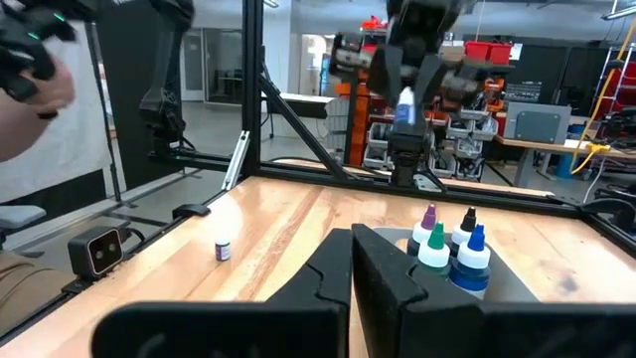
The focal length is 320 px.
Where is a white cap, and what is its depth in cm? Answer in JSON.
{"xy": [473, 259], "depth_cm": 29.6}
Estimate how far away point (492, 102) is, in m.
2.10
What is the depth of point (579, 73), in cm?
341.8
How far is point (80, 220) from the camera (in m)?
2.23
